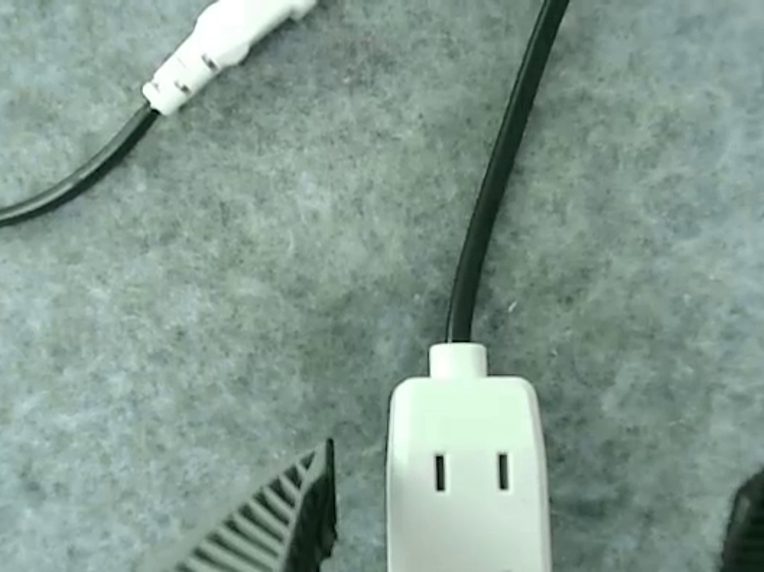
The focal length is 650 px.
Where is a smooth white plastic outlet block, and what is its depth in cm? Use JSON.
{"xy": [467, 506], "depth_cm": 11.0}
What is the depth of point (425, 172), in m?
0.127
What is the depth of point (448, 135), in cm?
12.6
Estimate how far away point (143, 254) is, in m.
0.128
